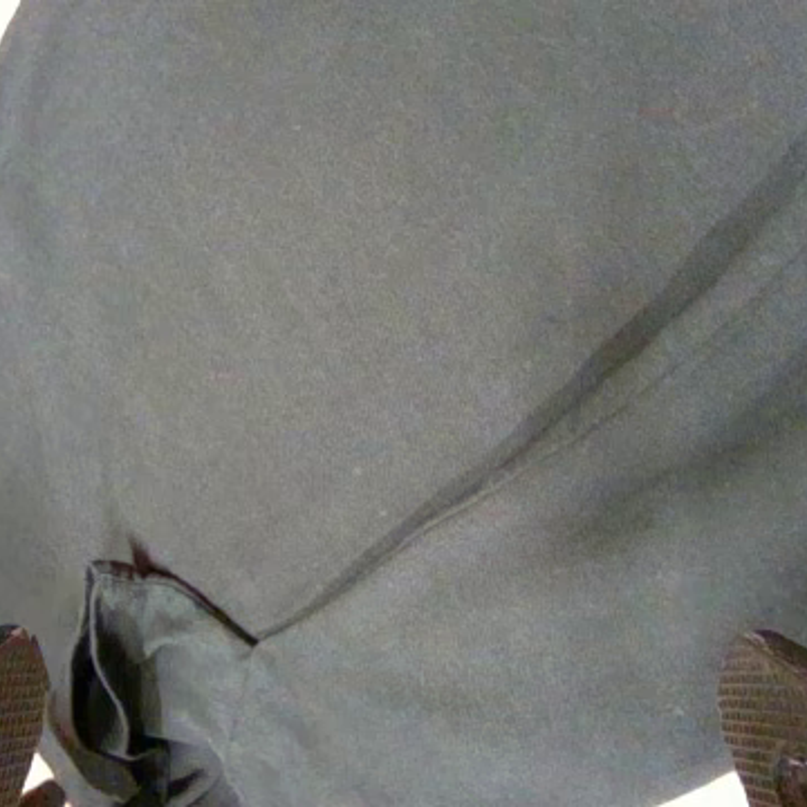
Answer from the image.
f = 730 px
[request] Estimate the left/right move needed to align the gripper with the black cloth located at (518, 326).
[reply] Taken left-right from the claw, the black cloth located at (518, 326) is located 0.039 m to the right.
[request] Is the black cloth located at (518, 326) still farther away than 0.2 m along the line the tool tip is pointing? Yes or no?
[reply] No
